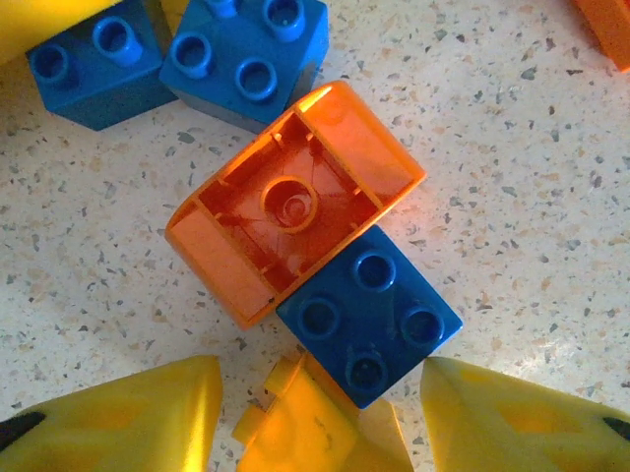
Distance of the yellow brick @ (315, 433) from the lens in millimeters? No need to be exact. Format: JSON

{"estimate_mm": 83}

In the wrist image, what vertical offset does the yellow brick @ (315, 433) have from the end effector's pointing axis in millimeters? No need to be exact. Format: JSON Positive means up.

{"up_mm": -3}

